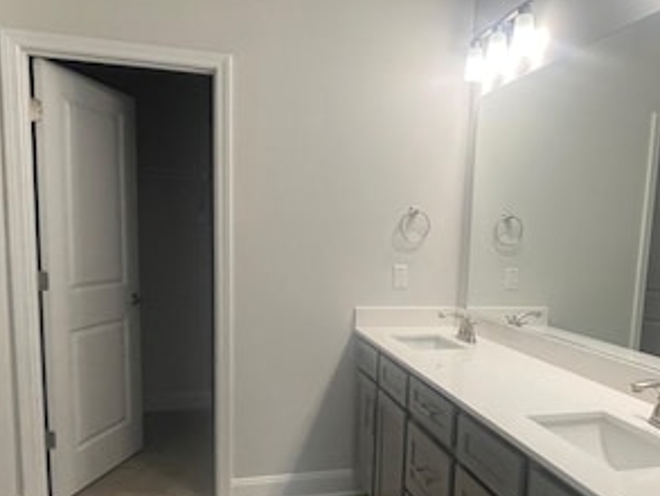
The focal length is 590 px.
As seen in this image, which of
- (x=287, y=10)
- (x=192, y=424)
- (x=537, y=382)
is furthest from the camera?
(x=192, y=424)

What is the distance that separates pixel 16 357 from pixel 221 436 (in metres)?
0.91

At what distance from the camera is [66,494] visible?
2820 millimetres

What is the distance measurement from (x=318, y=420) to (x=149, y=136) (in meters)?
2.55

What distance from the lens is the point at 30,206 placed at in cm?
267

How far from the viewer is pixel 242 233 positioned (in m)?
2.76

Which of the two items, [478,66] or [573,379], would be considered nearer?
[573,379]

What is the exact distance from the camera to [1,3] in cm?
259

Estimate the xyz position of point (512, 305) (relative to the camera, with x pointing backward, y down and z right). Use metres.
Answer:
(-2.47, 0.26, 0.81)

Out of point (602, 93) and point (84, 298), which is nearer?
point (602, 93)

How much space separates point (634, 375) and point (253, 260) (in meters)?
1.71

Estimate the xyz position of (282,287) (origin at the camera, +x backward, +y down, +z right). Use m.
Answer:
(-2.80, 0.20, -0.20)

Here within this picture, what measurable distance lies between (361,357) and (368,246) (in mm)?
531

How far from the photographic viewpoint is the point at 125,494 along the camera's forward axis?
115 inches

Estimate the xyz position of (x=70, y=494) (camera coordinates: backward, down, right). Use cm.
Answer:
(-286, 118, -119)

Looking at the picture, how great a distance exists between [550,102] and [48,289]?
2246mm

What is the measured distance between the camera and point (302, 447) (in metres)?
2.85

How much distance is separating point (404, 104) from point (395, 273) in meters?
0.80

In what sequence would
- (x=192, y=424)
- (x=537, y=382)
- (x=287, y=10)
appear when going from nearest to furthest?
(x=537, y=382) < (x=287, y=10) < (x=192, y=424)

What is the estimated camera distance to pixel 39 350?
271 centimetres

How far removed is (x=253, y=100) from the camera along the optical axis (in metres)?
2.75

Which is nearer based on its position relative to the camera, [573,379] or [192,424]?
[573,379]

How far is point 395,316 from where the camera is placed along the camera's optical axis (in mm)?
2886
